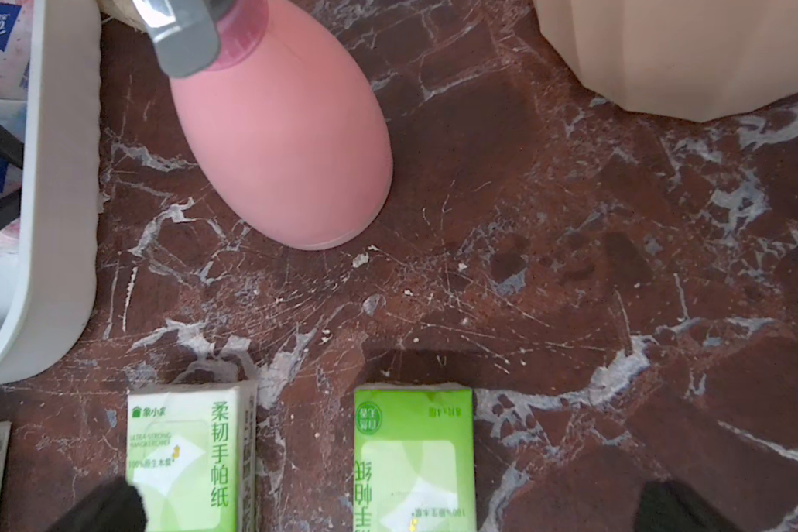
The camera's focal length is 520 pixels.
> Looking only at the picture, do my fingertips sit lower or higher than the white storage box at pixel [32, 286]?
The fingertips are lower in the picture.
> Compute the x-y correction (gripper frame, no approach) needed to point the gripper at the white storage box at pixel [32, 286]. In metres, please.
To line the gripper up with the white storage box at pixel [32, 286] in its own frame, it should move 0.154 m to the left and 0.042 m down.
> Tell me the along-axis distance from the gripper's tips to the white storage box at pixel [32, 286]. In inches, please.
The forward offset of the white storage box at pixel [32, 286] from the gripper's fingertips along the gripper's pointing direction is 4.7 in.
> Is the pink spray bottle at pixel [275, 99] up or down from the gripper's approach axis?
In gripper coordinates, the vertical direction toward the pink spray bottle at pixel [275, 99] is up.
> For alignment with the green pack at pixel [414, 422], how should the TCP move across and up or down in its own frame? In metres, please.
To center the green pack at pixel [414, 422] on the tool axis, the gripper moves 0.009 m to the right and 0.091 m down.
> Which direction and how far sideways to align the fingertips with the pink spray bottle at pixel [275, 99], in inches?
The left/right gap between the gripper fingers and the pink spray bottle at pixel [275, 99] measures 1.5 in to the left.
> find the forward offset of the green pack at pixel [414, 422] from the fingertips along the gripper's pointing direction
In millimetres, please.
The approach-axis offset between the TCP and the green pack at pixel [414, 422] is 99 mm.
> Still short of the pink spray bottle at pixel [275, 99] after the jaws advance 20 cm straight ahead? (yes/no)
no
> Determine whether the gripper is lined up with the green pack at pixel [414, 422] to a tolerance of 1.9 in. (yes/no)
no
